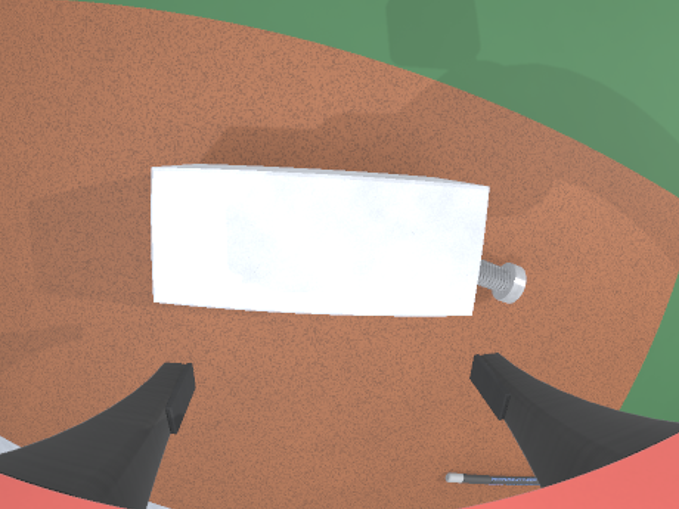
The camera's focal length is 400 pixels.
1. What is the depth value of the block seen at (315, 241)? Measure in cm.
15.5cm
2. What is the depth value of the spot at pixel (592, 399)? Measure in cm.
29.5cm
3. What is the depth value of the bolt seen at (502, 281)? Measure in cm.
23.3cm
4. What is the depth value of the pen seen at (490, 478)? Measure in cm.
29.4cm
